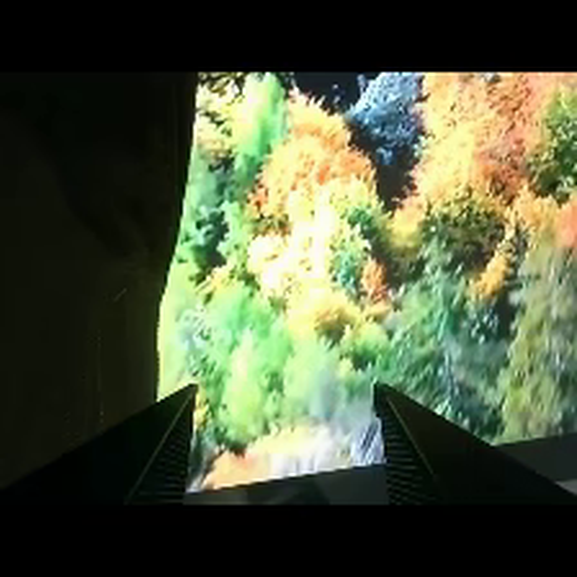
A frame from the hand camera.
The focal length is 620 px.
> Between point column 81, row 171 and point column 282, row 441, which is at greater depth?
point column 282, row 441
> Give me the direct distance from point column 349, row 374 to point column 189, row 343. (Unit: inches) No need to be exact. Leave out the unit.
4
> If you measured straight from point column 282, row 441 to point column 158, row 145 with a ruler, what would you get in inches? No need to be exact. Leave out the unit.
7
> Check whether point column 189, row 343 lies at a greater depth than point column 158, row 145.
yes
